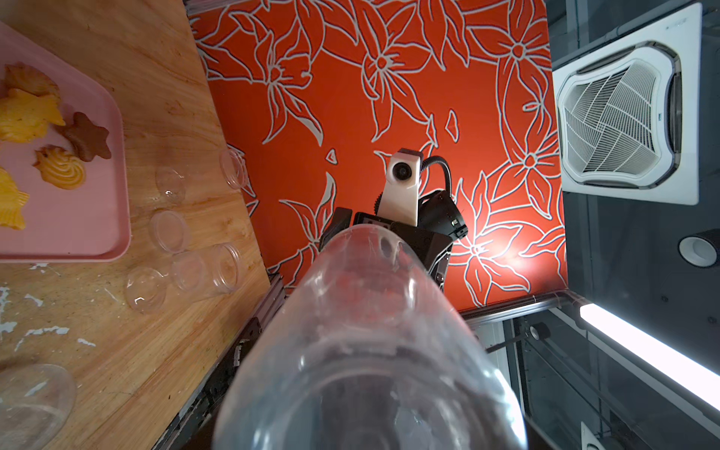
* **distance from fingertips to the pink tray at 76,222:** 36.7 cm
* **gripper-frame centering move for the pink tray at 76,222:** 31.6 cm to the left / 4.1 cm down
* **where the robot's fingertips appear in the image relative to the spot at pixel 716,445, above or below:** above
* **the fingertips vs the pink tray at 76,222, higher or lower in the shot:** lower
